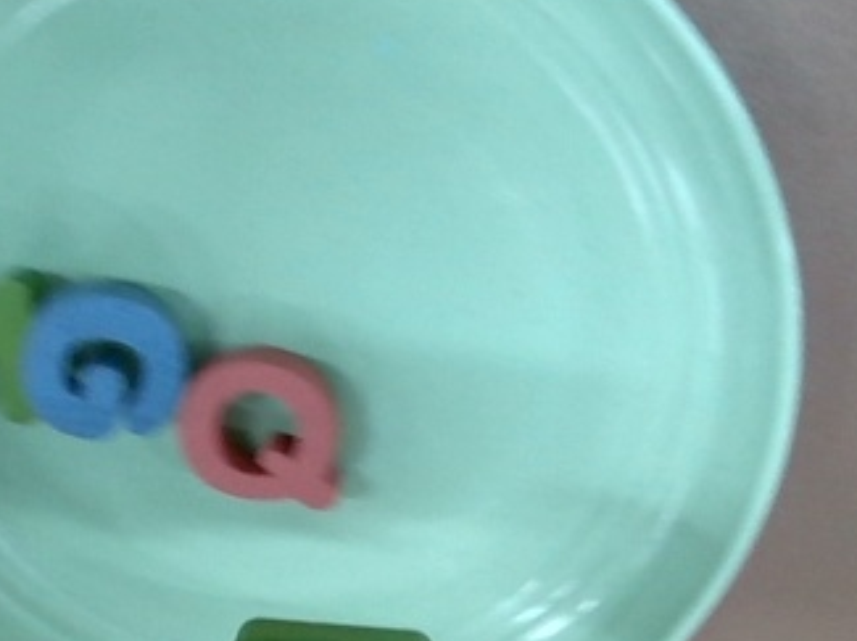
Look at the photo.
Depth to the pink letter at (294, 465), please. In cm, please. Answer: 21.2 centimeters
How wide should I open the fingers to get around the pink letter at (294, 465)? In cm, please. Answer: 3.2 centimeters
